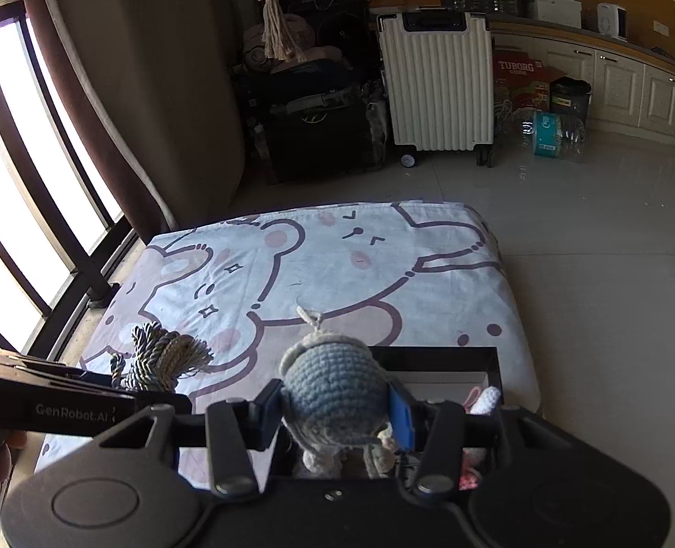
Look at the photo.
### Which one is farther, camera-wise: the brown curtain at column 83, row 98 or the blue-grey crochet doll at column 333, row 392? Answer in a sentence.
Comparing how far the brown curtain at column 83, row 98 and the blue-grey crochet doll at column 333, row 392 are from the camera, the farther is the brown curtain.

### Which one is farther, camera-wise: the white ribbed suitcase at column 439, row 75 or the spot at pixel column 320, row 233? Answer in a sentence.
Comparing how far the white ribbed suitcase at column 439, row 75 and the spot at pixel column 320, row 233 are from the camera, the farther is the white ribbed suitcase at column 439, row 75.

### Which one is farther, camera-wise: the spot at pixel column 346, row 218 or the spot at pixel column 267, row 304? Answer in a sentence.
Comparing how far the spot at pixel column 346, row 218 and the spot at pixel column 267, row 304 are from the camera, the farther is the spot at pixel column 346, row 218.

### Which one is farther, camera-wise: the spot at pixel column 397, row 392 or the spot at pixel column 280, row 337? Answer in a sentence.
Comparing how far the spot at pixel column 397, row 392 and the spot at pixel column 280, row 337 are from the camera, the farther is the spot at pixel column 280, row 337.

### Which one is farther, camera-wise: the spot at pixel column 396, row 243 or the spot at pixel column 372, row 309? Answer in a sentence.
Comparing how far the spot at pixel column 396, row 243 and the spot at pixel column 372, row 309 are from the camera, the farther is the spot at pixel column 396, row 243.

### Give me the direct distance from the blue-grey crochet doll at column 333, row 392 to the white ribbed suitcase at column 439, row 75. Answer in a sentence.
The distance separating the blue-grey crochet doll at column 333, row 392 and the white ribbed suitcase at column 439, row 75 is roughly 1.061m.

